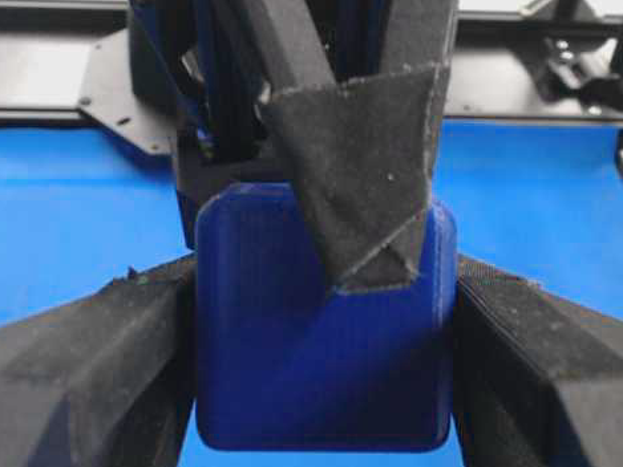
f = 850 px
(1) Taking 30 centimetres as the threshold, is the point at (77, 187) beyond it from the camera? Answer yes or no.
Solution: yes
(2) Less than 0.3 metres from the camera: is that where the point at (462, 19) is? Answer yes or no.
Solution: no
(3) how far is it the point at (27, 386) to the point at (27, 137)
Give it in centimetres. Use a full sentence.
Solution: The actual distance between the point at (27, 386) and the point at (27, 137) is close to 56.1 centimetres.
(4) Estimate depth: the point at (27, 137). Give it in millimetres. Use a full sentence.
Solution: The z-distance from the camera to the point at (27, 137) is 619 millimetres.
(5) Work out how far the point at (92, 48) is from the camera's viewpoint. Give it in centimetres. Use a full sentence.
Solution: Seen from the camera, the point at (92, 48) lies at a depth of 67.4 centimetres.
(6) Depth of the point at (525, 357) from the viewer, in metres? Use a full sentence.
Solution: The range from the camera to the point at (525, 357) is 0.105 metres.
